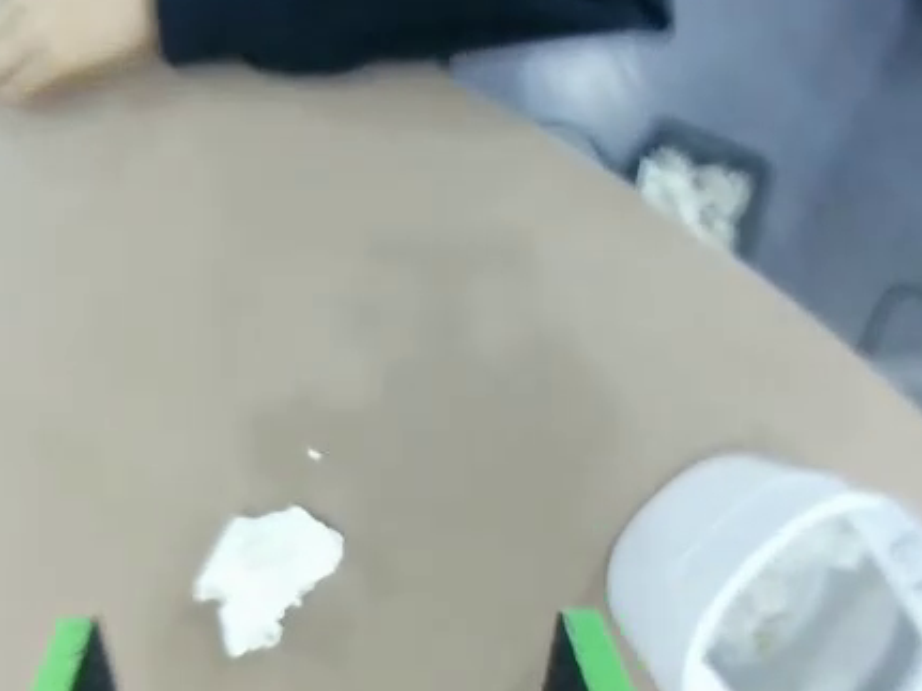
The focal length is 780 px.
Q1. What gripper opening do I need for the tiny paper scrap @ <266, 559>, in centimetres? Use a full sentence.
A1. The tiny paper scrap @ <266, 559> measures 5.7 centimetres across.

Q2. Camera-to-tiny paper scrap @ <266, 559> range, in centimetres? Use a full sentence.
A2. From where the picture was taken, the tiny paper scrap @ <266, 559> is about 42.1 centimetres away.

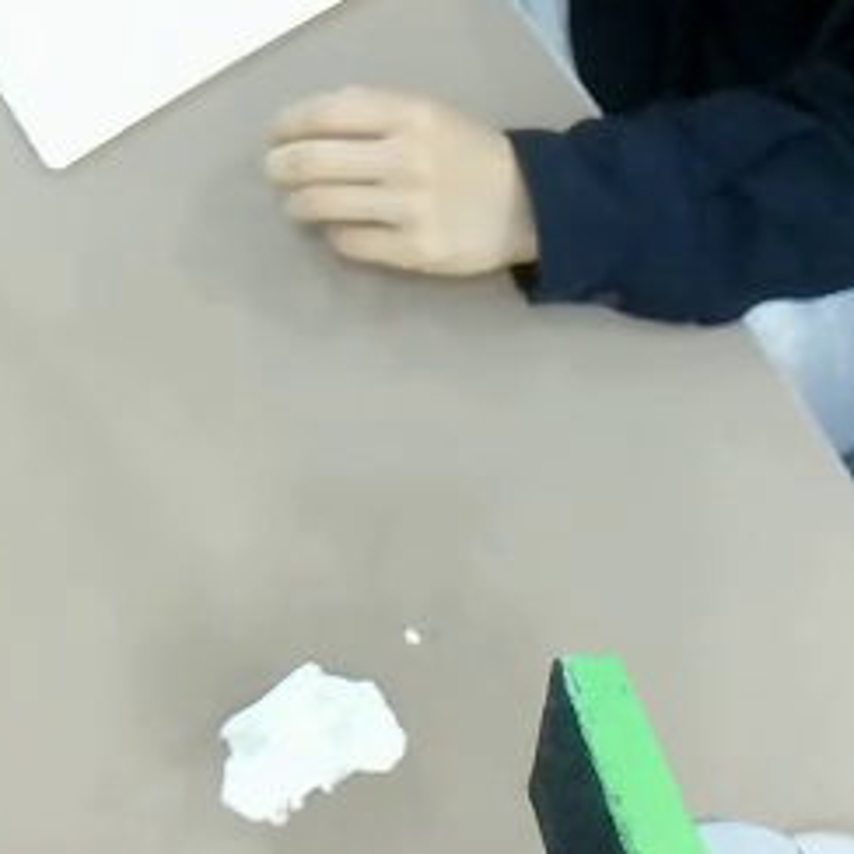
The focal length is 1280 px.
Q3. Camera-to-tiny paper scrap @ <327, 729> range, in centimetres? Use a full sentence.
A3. From where the picture was taken, the tiny paper scrap @ <327, 729> is about 55.3 centimetres away.

